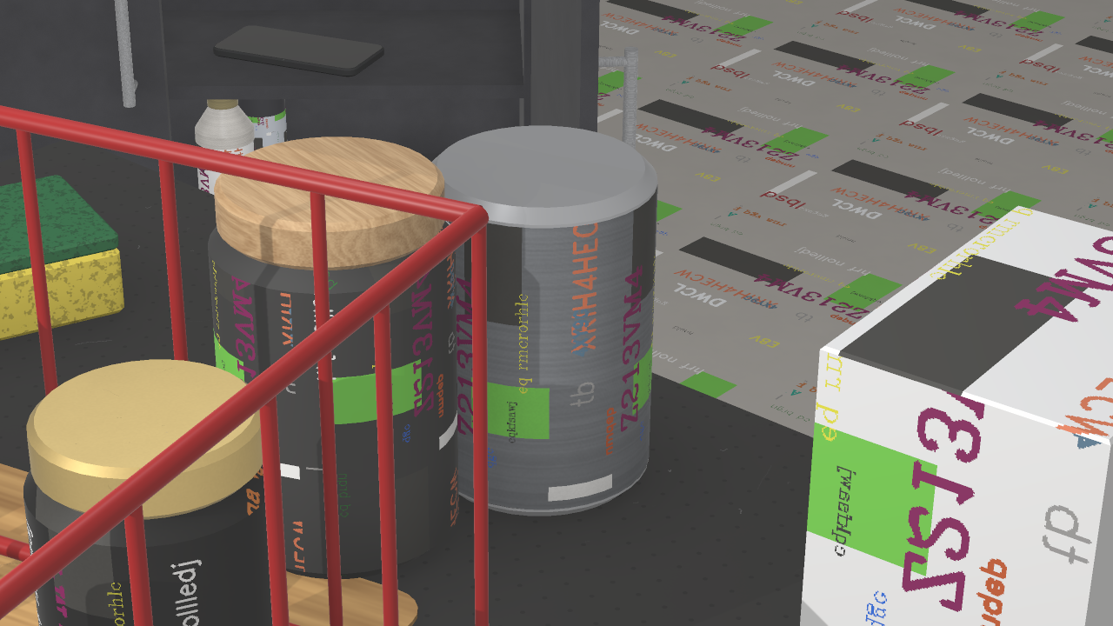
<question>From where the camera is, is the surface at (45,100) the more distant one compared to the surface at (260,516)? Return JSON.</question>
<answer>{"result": true}</answer>
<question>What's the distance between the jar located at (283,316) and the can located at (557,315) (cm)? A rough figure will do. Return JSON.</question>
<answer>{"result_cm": 9}</answer>
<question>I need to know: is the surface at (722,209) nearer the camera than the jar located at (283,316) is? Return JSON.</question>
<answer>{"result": false}</answer>
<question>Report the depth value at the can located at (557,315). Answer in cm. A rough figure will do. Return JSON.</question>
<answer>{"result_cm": 67}</answer>
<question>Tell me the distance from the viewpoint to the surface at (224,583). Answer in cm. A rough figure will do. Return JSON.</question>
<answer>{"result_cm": 55}</answer>
